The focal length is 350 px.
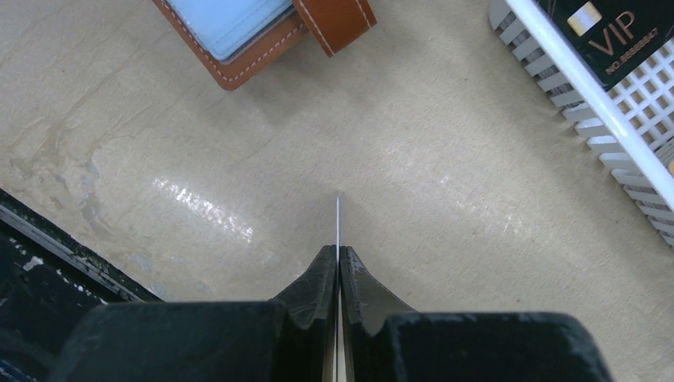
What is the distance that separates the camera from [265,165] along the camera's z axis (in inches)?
7.03

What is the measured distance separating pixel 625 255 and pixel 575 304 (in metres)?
0.035

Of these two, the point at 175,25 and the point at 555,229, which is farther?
the point at 555,229

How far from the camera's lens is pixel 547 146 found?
0.563 feet

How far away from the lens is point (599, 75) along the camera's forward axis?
0.440ft

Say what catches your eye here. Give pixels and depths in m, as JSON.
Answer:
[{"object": "white plastic grid", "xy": [572, 72], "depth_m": 0.129}, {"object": "black card", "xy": [612, 36], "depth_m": 0.133}]

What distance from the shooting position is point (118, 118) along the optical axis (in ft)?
0.592

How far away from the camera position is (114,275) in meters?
0.186

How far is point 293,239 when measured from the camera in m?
0.180

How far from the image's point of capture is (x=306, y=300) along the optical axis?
0.084m

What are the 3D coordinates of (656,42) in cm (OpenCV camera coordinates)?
(12.3, -6.0, 13.4)

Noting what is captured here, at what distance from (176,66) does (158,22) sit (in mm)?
24

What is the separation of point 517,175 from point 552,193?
0.067 feet

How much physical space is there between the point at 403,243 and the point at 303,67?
0.103m

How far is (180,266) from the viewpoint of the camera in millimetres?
184

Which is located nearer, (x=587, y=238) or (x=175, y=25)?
(x=175, y=25)

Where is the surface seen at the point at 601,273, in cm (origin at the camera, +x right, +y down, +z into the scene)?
(13.2, 4.0, 17.5)
